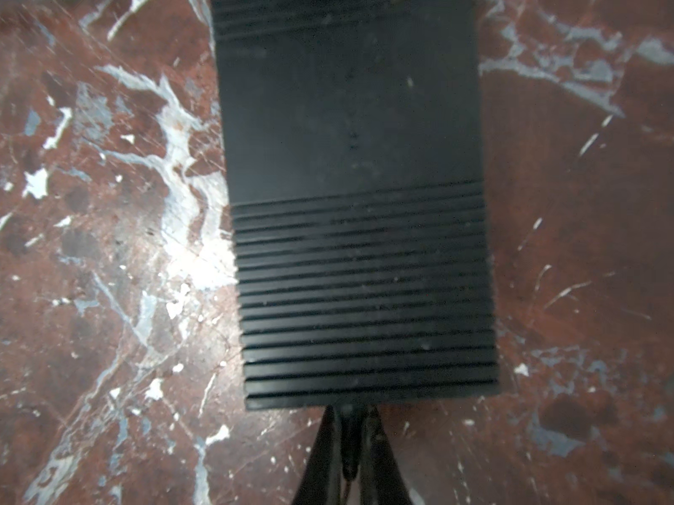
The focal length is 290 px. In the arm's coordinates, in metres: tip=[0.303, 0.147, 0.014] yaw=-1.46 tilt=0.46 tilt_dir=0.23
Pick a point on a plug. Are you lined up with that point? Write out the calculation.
Plug: pixel (349, 446)
Where the gripper would land: (345, 405)
Error right in the picture ~ 0.002 m
Error up in the picture ~ -0.001 m
Picture right, in the arm's axes = (cos(yaw), sin(yaw)) = (cos(-1.46), sin(-1.46)) = (0.111, -0.994)
Picture up, in the arm's axes = (-sin(yaw), cos(yaw)) = (0.994, 0.111)
Move = error right * picture right + error up * picture up = 0.002 * (0.111, -0.994) + (-0.001) * (0.994, 0.111) = (-0.001, -0.002) m
New position = tip + move = (0.303, 0.147) + (-0.001, -0.002) = (0.302, 0.145) m
Length of the move = sqrt((-0.001)**2 + (-0.002)**2) = 0.002 m
Lined up (within 0.02 m)? 0.002 < 0.02, so yes
